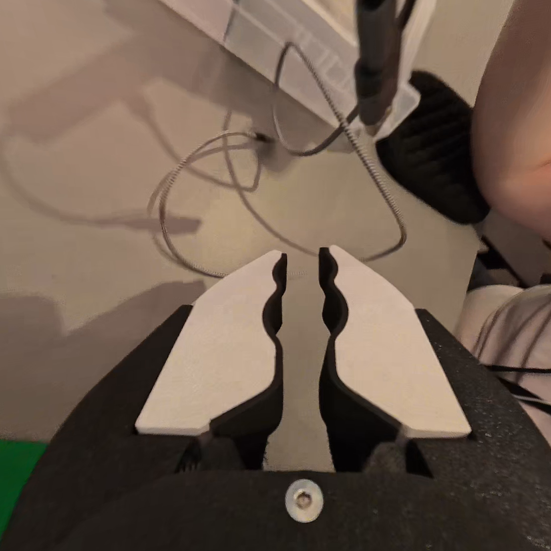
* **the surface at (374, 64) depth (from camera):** 77 millimeters
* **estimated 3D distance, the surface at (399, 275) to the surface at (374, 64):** 296 millimeters
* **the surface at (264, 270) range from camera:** 112 millimeters
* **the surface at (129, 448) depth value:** 63 millimeters
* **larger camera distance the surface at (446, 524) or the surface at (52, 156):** the surface at (52, 156)
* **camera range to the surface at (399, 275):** 344 millimeters
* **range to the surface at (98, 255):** 249 millimeters
